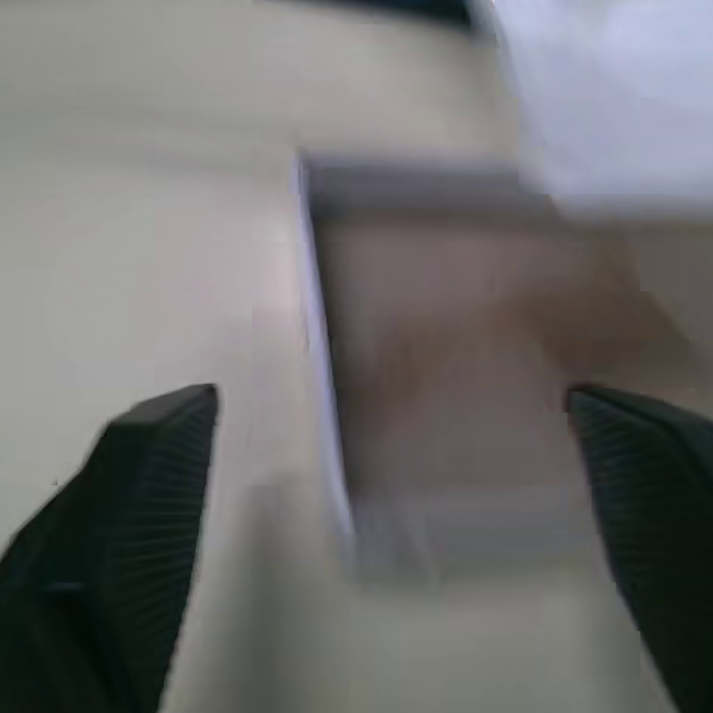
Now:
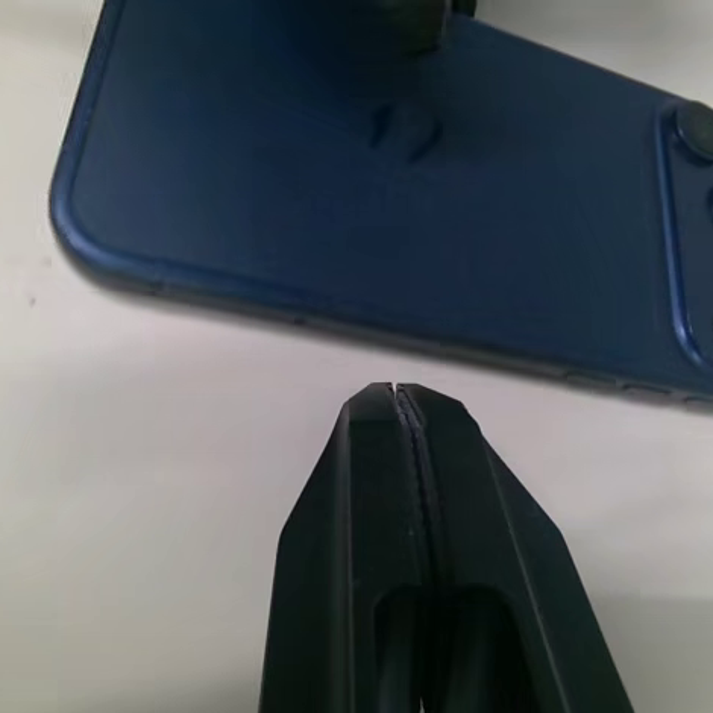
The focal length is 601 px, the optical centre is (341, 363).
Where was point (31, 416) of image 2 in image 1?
[188, 40]
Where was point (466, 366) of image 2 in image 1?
[415, 29]
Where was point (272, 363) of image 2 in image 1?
[306, 23]
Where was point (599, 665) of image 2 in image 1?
on the gripper
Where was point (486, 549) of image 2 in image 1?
on the gripper
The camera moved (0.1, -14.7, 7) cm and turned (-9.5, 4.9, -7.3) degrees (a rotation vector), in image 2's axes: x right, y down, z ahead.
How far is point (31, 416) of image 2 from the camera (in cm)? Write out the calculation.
Match in image 1: (188, 40)
Lens distortion: small
Corrected for the turn = (188, 40) rotated by (9.5, -4.9, 7.3) degrees = (166, -137)
Disparity in y = -137 - 416 = -553 px
Pixels from centre = -137 - 363 = -500 px
Depth = (focal length · move down - pixels from centre · move ahead) / disparity = (601 · (-14.7) - (-500) · 7) / (-553) = (-8834.7 - (-3500)) / (-553) = -5334.7 / (-553) = 9.6 cm
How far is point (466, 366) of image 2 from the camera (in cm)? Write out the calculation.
Match in image 1: (415, 29)
Lens distortion: small
Corrected for the turn = (415, 29) rotated by (9.5, -4.9, 7.3) degrees = (422, -101)
Disparity in y = -101 - 366 = -467 px
Pixels from centre = -101 - 363 = -464 px
Depth = (focal length · move down - pixels from centre · move ahead) / disparity = (601 · (-14.7) - (-464) · 7) / (-467) = (-8834.7 - (-3248)) / (-467) = -5586.7 / (-467) = 12.0 cm
